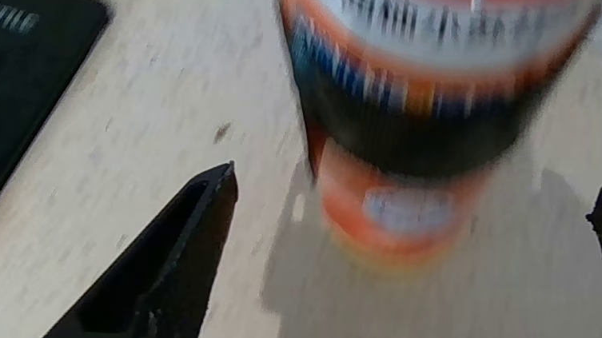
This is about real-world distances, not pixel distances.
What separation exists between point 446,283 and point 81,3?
0.193 metres

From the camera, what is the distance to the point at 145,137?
0.694 feet

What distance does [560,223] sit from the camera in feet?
0.598

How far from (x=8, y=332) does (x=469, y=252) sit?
15.9cm

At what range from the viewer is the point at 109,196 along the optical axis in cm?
20.0

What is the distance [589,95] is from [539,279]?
0.281 ft

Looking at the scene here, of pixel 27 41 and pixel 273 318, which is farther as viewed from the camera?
pixel 27 41

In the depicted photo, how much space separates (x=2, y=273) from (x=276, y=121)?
0.361ft

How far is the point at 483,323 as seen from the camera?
16.9 cm

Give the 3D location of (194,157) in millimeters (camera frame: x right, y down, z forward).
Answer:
(-40, -4, 205)

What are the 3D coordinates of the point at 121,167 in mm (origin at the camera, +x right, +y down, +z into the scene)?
(-67, 0, 206)

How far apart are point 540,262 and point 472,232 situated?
0.087 ft

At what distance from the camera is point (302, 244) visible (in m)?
0.186

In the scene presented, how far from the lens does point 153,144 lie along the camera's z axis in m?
0.210

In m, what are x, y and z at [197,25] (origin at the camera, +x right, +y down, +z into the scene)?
(-0.044, -0.062, 0.236)

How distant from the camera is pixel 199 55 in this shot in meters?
0.228

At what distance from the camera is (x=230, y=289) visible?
7.13 inches

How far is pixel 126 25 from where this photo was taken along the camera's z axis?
23.9cm

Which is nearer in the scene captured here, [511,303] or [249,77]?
[511,303]

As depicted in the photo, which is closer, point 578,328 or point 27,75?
point 578,328

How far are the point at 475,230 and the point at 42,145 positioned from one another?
0.550 feet
